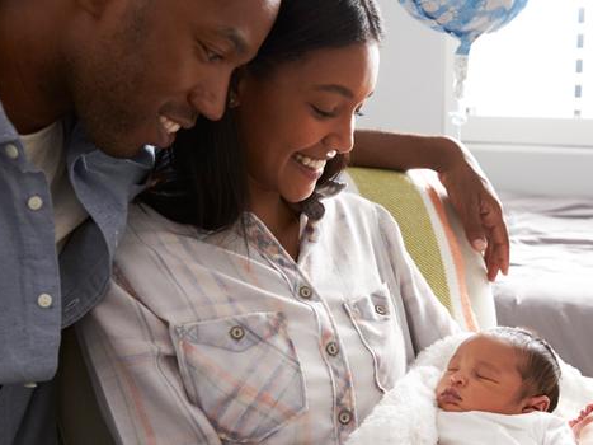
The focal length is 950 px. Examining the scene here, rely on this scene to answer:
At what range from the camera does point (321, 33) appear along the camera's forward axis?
46.8 inches

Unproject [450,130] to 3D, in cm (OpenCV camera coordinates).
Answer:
(62, -37, 382)

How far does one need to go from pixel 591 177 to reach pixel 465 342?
2.30m

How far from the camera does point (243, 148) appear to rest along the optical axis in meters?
1.28

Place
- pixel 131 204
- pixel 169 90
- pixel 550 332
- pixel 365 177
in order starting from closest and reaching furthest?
pixel 169 90 < pixel 131 204 < pixel 365 177 < pixel 550 332

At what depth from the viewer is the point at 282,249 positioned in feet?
4.24

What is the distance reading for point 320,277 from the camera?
132 centimetres

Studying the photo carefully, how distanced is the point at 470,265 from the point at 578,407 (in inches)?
13.7

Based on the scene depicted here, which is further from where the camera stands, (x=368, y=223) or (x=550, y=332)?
(x=550, y=332)

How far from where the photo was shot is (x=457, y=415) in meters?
1.28

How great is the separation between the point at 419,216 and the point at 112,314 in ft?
2.07

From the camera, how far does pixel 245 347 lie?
1.20 metres

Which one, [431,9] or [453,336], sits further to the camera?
[431,9]

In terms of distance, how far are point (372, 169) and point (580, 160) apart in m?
2.02

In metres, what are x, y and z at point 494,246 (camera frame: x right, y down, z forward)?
(0.34, 0.04, 1.63)

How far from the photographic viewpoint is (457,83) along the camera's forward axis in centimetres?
289

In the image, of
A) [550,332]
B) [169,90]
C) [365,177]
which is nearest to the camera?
[169,90]

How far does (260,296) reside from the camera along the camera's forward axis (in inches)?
48.4

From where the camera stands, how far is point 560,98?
3.61 metres

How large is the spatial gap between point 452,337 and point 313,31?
0.51m

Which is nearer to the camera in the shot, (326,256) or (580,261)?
(326,256)

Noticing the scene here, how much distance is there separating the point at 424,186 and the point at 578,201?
6.11 feet

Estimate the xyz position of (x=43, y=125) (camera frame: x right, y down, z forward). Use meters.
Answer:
(-0.29, -0.11, 1.10)
